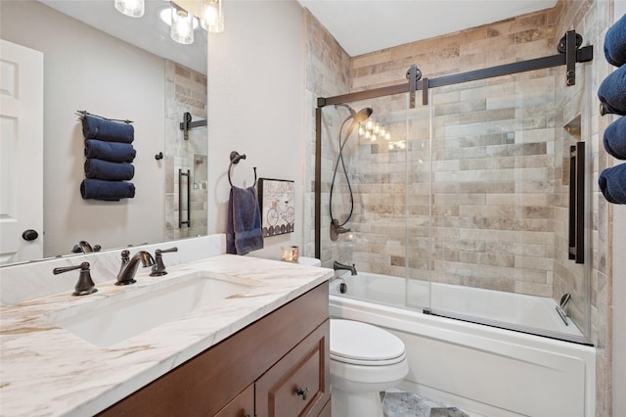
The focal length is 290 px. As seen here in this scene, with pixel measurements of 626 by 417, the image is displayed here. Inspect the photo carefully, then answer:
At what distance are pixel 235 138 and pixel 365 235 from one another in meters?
1.65

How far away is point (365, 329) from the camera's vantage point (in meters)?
1.64

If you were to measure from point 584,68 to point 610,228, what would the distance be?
91 centimetres

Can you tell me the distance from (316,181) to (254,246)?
98 centimetres

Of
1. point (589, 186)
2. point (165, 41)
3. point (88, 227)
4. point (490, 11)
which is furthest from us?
point (490, 11)

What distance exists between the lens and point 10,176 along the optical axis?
804 millimetres

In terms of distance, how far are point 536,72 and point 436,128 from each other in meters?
0.72

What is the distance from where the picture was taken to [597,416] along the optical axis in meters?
1.38

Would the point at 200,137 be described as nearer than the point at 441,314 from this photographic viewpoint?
Yes

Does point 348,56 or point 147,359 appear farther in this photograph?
point 348,56

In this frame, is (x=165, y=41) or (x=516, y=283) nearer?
(x=165, y=41)

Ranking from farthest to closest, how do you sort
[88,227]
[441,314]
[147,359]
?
1. [441,314]
2. [88,227]
3. [147,359]

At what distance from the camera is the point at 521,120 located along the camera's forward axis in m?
2.24

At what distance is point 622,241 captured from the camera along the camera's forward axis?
1.27 metres

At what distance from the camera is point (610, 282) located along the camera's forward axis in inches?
51.7

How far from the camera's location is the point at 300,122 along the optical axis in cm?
224

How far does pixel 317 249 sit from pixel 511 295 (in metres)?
1.56

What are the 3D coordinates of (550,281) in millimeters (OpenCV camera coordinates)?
(1772, 544, 2160)

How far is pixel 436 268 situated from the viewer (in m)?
2.52

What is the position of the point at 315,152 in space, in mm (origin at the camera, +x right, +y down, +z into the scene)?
(20, -466, 2396)

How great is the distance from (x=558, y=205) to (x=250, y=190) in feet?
6.91

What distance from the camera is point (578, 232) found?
1.57 meters

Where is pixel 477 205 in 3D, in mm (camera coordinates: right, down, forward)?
(1377, -29, 2416)
